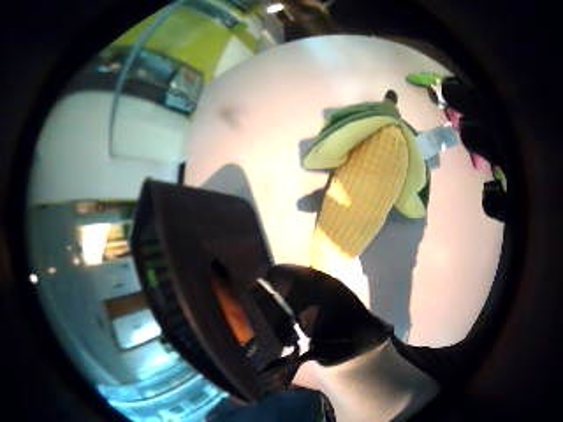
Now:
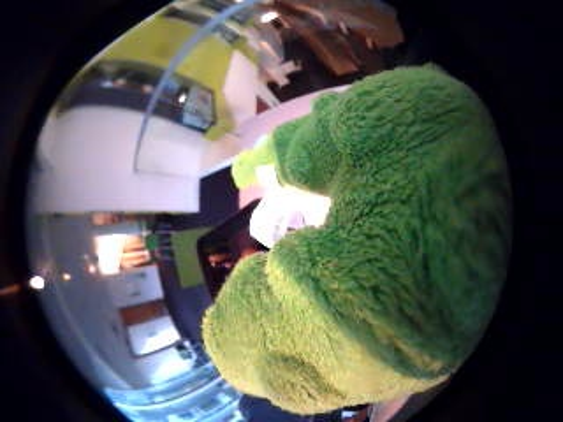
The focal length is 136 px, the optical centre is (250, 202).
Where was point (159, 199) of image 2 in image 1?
[135, 187]
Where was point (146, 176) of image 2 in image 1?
[125, 162]
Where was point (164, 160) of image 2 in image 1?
[142, 145]
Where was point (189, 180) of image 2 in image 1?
[168, 165]
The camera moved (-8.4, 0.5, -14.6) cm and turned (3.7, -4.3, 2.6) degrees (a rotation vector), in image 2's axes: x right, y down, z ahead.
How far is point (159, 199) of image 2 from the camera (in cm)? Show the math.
Match in image 1: (135, 187)
Lens distortion: too large to triangulate
Depth by eye ~ 146.3 cm
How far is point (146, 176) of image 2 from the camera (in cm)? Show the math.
Match in image 1: (125, 162)
Lens distortion: too large to triangulate
Depth by eye ~ 134.7 cm
